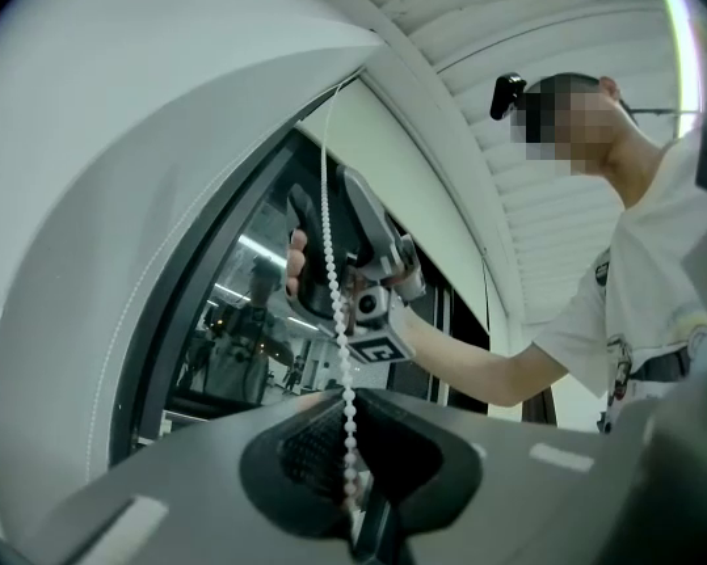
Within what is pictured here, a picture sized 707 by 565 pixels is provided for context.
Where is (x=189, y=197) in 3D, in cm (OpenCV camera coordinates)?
(-23.2, -12.4, 22.5)

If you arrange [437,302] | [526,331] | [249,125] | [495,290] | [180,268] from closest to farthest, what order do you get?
[180,268] < [249,125] < [437,302] < [495,290] < [526,331]

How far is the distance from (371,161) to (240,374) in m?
0.693

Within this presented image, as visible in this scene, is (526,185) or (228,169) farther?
(526,185)

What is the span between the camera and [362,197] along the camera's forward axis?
0.153m

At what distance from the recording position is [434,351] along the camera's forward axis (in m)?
0.236

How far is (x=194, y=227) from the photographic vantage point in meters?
0.229

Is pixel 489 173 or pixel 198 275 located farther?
pixel 489 173

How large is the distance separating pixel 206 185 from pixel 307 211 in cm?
21.9

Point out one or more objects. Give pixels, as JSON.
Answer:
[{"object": "bead chain", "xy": [349, 410]}]

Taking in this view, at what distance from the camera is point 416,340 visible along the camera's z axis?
23.1 centimetres

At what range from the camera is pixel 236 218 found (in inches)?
11.24

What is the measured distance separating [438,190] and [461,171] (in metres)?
0.282

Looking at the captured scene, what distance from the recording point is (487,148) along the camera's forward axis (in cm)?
111.8

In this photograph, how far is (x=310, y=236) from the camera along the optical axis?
0.166 meters

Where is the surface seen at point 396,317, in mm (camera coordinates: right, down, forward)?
(37, 31, 166)

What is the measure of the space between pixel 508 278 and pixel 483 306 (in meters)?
1.157

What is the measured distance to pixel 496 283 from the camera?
6.589ft
